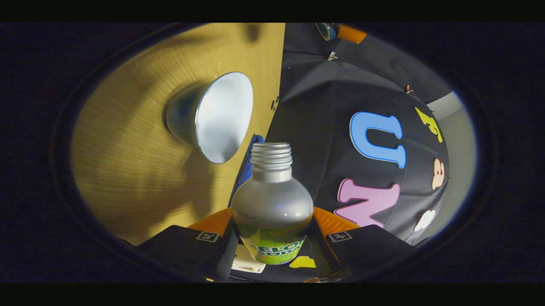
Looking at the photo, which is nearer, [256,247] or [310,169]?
[256,247]

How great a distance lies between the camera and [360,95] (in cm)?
41.0

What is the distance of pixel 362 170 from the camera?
1.409 ft

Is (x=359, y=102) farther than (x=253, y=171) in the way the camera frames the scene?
Yes

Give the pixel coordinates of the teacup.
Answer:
(213, 116)

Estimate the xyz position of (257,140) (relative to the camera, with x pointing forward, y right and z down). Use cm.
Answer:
(35.9, -4.2, -7.2)

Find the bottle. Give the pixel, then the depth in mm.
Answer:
(272, 200), 87 mm

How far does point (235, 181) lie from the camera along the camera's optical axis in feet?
1.010

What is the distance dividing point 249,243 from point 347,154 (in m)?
0.505

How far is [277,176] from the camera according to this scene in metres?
0.094

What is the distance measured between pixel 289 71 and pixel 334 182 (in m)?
0.639

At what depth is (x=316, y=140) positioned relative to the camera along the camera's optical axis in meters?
0.511

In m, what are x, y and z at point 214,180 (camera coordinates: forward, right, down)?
(0.202, -0.099, 0.034)

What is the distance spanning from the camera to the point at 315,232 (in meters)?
0.088

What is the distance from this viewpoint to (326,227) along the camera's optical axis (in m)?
0.086

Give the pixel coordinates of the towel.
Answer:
(247, 163)

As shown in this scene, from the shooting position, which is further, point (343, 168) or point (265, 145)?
point (343, 168)

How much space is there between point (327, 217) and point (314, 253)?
0.042m

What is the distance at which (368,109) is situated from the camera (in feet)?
1.420

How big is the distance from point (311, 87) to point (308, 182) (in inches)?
19.87
